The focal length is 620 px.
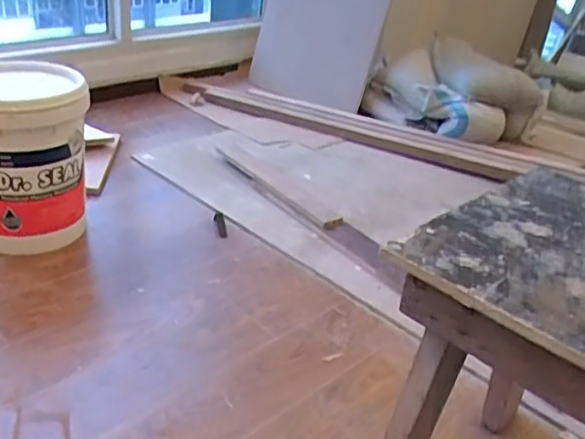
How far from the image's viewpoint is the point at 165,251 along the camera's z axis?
4.745ft

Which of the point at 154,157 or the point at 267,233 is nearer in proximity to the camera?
the point at 267,233

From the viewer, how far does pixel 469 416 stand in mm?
1092

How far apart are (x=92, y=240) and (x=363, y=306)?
2.147 ft

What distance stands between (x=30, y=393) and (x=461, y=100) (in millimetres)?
1627

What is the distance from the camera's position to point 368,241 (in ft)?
4.988

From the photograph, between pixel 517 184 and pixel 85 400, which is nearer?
pixel 517 184

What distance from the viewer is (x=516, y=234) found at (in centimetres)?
74.5

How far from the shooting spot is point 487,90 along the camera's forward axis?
216.6 centimetres

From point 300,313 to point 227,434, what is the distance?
0.360 metres

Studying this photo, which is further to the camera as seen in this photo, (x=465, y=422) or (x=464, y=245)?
(x=465, y=422)

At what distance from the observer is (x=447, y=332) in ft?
2.329

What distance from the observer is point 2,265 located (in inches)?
52.13

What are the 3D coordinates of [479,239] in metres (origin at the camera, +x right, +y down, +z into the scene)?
(0.215, 0.024, 0.724)

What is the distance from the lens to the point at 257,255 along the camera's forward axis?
149.2cm

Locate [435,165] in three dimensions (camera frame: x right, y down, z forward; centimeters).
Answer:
(46.5, -17.7, 203.2)

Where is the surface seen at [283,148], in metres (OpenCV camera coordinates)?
(-0.031, -0.232, 2.012)

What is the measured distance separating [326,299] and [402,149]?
2.818 ft

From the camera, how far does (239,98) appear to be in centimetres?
231.6

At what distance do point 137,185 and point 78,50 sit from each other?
2.660ft

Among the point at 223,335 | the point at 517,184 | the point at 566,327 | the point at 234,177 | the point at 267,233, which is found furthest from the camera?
the point at 234,177

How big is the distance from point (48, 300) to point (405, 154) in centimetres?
123.7

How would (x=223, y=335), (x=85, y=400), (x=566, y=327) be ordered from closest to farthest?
(x=566, y=327) < (x=85, y=400) < (x=223, y=335)
